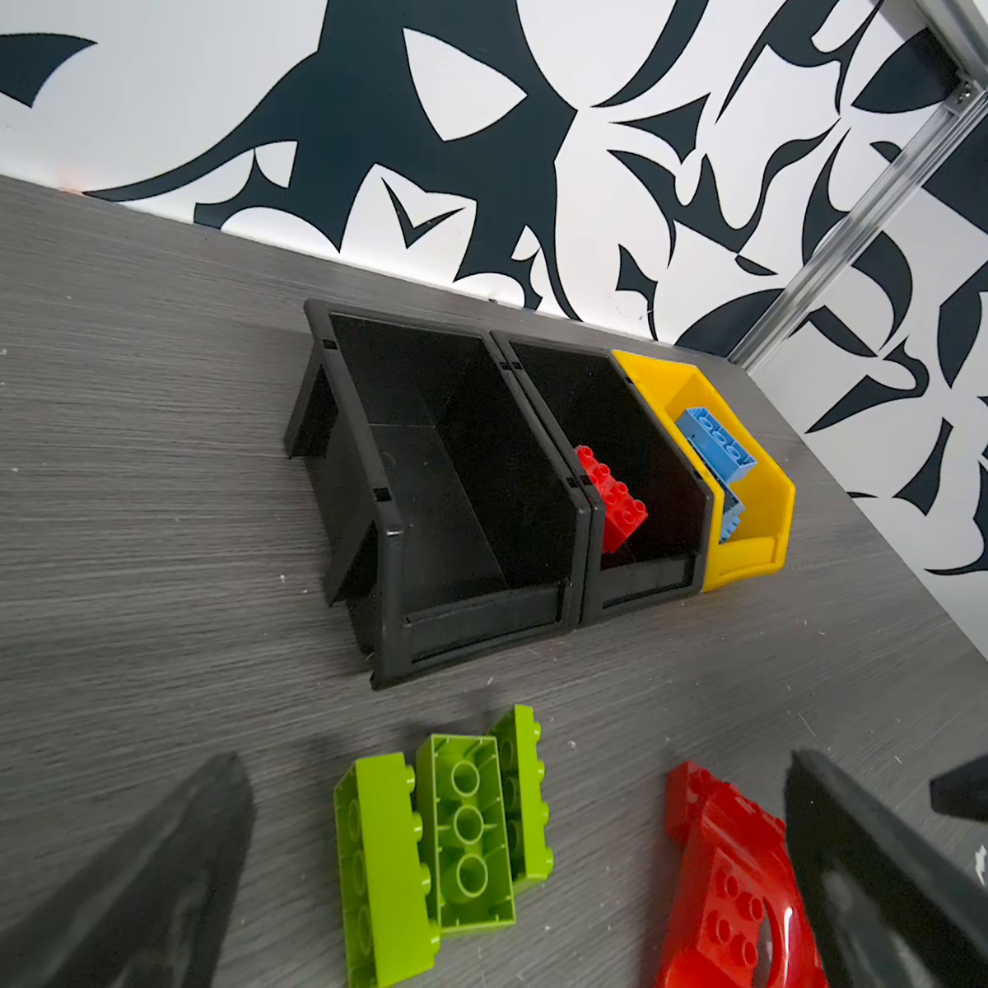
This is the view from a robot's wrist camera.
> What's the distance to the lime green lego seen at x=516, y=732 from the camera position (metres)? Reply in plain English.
The distance from the camera to the lime green lego seen at x=516, y=732 is 0.246 m.
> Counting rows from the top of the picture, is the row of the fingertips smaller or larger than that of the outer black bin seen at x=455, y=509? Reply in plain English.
The row number is larger for the fingertips.
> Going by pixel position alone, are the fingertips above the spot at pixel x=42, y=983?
Yes.
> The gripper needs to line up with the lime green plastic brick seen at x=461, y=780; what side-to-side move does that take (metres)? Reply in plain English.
For the fingers to line up with the lime green plastic brick seen at x=461, y=780, the hand should shift 0.019 m to the left.
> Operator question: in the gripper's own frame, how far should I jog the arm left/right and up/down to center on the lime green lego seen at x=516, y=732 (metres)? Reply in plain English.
Aligning the claw with the lime green lego seen at x=516, y=732 in the gripper's frame takes 0.005 m to the right and 0.118 m down.
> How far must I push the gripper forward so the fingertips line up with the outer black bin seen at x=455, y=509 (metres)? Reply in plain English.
The approach depth from the fingertips to the outer black bin seen at x=455, y=509 is about 0.249 m.
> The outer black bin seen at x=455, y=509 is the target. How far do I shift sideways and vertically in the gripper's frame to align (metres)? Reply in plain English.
Aligning the claw with the outer black bin seen at x=455, y=509 in the gripper's frame takes 0.033 m to the left and 0.092 m down.
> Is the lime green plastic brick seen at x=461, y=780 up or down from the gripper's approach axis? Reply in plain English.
To aim directly at the lime green plastic brick seen at x=461, y=780, the end effector must shift, in its own frame, down.
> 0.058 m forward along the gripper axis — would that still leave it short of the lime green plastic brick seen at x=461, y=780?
yes
